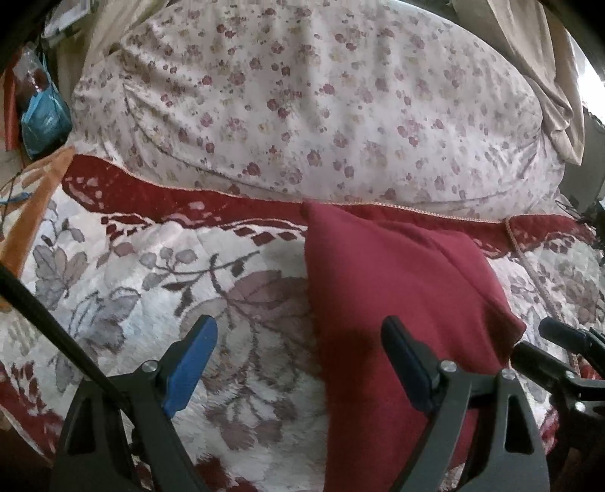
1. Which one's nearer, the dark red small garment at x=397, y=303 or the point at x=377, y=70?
the dark red small garment at x=397, y=303
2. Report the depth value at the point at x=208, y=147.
385 millimeters
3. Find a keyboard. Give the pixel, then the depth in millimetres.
I don't see a keyboard.
